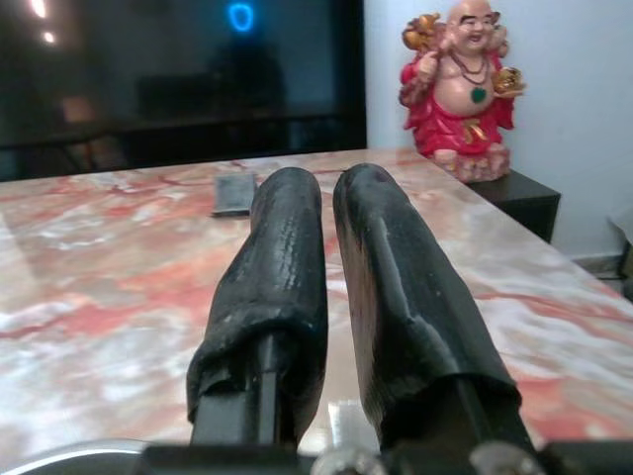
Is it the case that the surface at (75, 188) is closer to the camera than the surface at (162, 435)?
no

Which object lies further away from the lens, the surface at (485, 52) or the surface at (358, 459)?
the surface at (485, 52)

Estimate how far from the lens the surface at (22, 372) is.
around 30.2 centimeters

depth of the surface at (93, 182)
around 76.8 centimeters

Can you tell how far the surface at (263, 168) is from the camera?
around 77.5 centimeters

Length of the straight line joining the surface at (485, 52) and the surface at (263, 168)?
around 68.6 centimeters

